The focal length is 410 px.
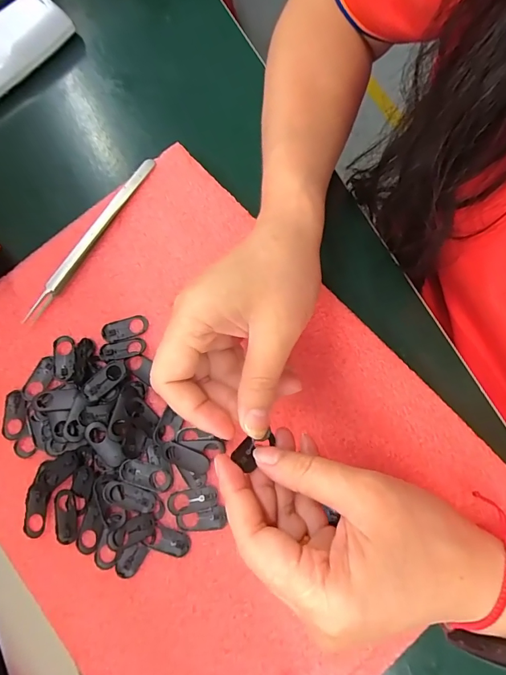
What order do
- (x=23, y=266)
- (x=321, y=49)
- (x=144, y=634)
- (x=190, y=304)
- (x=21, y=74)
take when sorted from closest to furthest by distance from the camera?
(x=190, y=304), (x=144, y=634), (x=321, y=49), (x=23, y=266), (x=21, y=74)

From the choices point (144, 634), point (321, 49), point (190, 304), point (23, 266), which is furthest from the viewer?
point (23, 266)

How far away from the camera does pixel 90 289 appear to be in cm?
29.2

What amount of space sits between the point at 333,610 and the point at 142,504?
0.451 ft

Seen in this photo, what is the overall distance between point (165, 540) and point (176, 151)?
0.276 metres

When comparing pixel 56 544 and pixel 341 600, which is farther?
pixel 56 544

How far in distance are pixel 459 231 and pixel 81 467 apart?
10.36 inches

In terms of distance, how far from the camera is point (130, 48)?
0.366 metres

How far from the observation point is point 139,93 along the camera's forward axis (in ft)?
1.128

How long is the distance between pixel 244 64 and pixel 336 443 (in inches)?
12.86

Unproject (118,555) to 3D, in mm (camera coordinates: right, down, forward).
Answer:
(-81, 131, 245)

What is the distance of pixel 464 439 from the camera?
0.251 metres

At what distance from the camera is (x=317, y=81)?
10.32 inches

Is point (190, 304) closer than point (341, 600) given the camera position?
No

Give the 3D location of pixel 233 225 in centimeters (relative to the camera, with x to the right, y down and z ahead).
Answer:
(-1.4, -8.2, 29.6)

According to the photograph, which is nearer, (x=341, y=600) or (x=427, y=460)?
(x=341, y=600)

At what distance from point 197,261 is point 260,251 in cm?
10.1

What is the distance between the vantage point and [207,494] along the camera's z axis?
0.826ft

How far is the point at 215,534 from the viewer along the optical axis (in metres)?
0.248

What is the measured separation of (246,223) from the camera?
0.969 feet

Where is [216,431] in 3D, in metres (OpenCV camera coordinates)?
(-0.018, 0.047, 0.204)

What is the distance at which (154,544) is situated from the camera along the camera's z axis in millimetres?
246

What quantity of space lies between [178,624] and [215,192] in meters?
0.284
